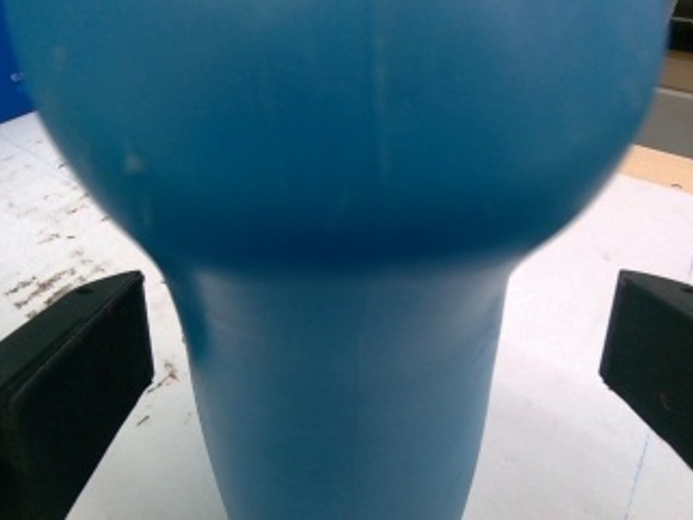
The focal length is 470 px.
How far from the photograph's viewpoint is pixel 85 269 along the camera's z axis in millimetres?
229

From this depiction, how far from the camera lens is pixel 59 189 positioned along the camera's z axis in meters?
0.284

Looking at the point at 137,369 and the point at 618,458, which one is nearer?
the point at 137,369

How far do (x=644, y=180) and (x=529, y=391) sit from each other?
182 mm

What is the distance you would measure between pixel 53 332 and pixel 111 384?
0.014m

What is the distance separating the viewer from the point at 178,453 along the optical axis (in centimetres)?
16.0

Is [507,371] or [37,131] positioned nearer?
[507,371]

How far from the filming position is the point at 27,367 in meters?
0.060

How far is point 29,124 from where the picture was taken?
353 millimetres

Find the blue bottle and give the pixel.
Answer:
[338,217]

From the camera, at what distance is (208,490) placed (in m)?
0.151

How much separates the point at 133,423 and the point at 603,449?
0.540 feet

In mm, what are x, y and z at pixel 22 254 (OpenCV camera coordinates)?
(-169, -3, 238)

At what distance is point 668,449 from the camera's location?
0.162 m

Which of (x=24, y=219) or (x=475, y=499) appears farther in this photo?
(x=24, y=219)

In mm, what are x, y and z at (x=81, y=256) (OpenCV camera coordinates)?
(-137, -2, 237)

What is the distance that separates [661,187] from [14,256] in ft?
1.191

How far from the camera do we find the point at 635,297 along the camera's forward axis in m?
0.088
